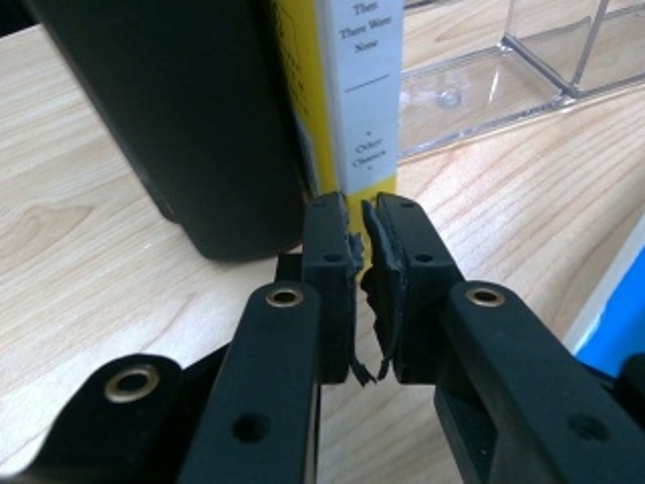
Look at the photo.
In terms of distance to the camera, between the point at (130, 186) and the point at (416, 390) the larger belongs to the point at (130, 186).
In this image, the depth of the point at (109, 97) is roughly 3.5 inches.
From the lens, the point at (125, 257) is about 6.0 inches away.
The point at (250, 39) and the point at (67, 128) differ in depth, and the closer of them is the point at (250, 39).
